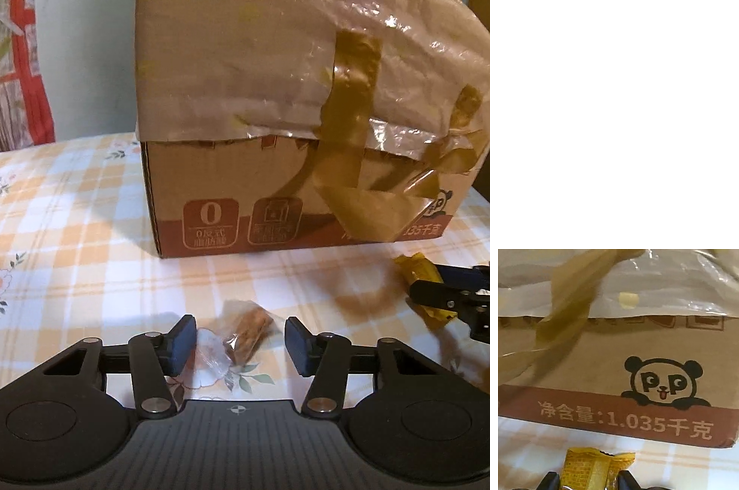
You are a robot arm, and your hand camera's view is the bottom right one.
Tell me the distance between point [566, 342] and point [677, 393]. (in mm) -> 73 millimetres
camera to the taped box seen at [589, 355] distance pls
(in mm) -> 171 millimetres
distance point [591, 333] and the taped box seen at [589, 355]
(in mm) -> 15 millimetres
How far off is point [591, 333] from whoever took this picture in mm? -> 163 millimetres
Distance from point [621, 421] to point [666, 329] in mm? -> 73 millimetres
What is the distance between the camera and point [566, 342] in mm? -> 171 millimetres
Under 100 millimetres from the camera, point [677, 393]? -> nope
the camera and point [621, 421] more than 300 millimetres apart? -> nope
